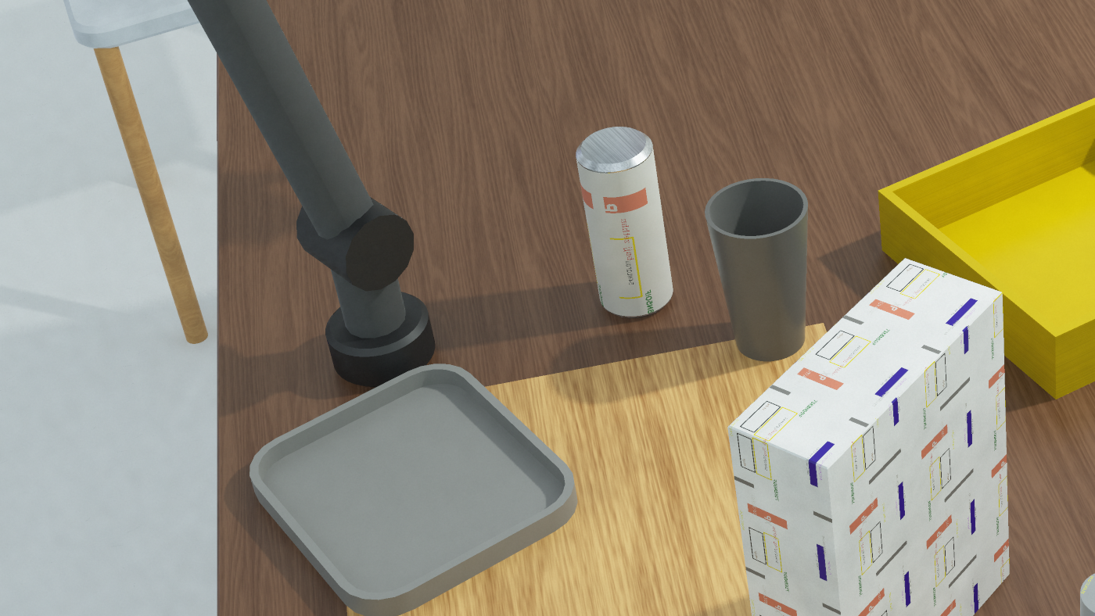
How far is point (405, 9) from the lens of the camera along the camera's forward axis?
1.954m

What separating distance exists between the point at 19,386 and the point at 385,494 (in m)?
1.383

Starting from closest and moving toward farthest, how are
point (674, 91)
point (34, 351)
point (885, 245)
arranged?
point (885, 245) → point (674, 91) → point (34, 351)

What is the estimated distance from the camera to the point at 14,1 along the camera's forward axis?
3.524m

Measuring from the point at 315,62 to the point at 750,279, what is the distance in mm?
602

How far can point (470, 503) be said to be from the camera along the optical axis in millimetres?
1420

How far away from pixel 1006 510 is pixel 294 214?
2.222ft

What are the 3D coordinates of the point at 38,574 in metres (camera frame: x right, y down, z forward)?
(-0.567, 0.297, 2.430)

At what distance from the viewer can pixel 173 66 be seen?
328.0cm

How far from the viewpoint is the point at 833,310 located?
1527 millimetres

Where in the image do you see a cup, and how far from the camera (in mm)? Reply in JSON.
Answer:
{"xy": [762, 263], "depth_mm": 1432}

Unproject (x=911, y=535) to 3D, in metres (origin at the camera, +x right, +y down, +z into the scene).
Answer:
(0.198, 0.123, 1.183)

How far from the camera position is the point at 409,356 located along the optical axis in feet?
4.998

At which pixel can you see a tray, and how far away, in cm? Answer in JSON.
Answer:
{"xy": [412, 488], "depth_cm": 144.0}

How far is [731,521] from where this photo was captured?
1.376 m

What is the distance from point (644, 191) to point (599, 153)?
40 mm

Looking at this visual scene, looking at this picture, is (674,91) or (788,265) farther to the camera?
(674,91)

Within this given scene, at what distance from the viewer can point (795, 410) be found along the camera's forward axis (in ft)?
3.682
